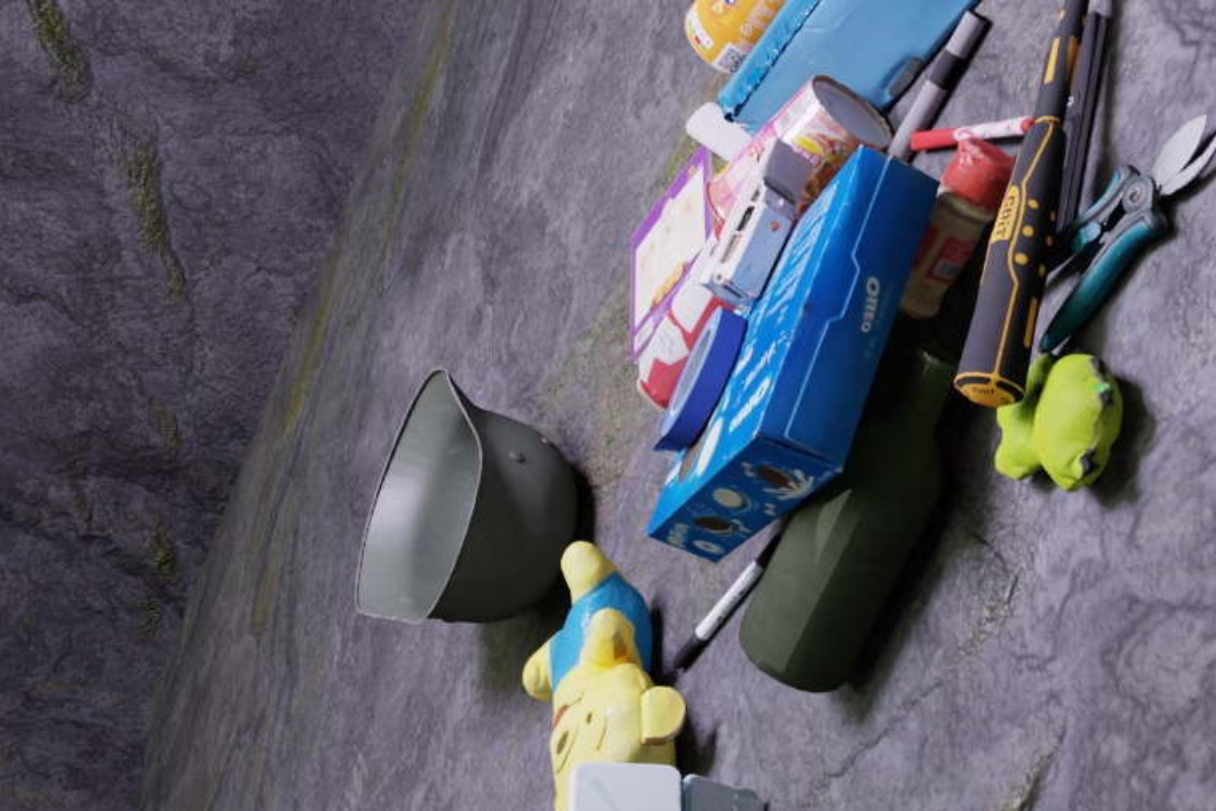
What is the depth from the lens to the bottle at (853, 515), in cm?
84.1
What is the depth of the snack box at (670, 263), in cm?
121.8
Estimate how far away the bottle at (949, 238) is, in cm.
87.4
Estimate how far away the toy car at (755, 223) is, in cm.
93.7
